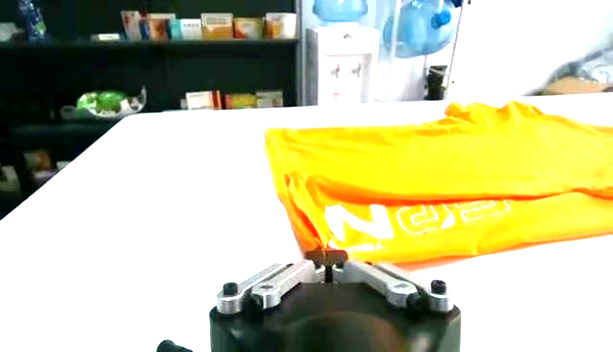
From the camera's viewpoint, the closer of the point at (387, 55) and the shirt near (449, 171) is the shirt near (449, 171).
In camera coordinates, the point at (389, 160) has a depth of forty-one centimetres.
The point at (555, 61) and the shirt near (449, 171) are two hundred forty-two centimetres apart.
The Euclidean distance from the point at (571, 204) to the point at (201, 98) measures one hundred seventy centimetres.
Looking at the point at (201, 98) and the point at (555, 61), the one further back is the point at (555, 61).
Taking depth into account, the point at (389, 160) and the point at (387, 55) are one hundred sixty-one centimetres apart.
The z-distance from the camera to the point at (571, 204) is thirty-one centimetres.
